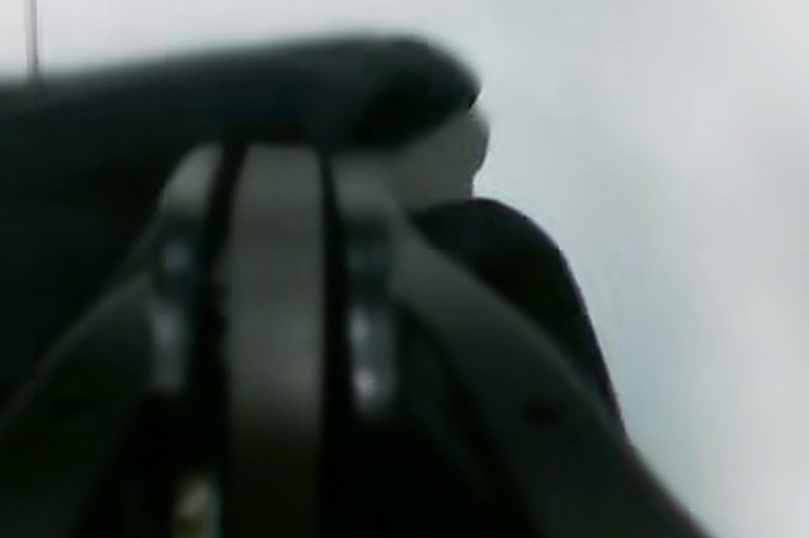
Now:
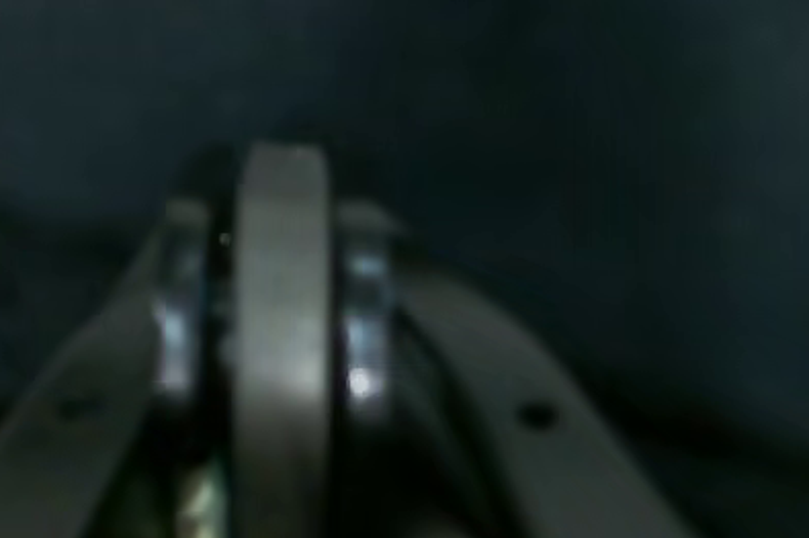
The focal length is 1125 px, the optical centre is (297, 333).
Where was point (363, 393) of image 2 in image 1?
moved
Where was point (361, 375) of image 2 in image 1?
moved
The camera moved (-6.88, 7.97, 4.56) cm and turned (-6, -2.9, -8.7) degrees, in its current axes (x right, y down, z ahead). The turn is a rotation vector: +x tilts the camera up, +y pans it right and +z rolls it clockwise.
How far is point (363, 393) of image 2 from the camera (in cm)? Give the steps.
Match in image 1: it moved, so can't triangulate
Depth by eye ≈ 9.6 cm
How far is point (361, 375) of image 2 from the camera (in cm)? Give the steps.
Match in image 1: it moved, so can't triangulate
Depth by eye ≈ 9.6 cm
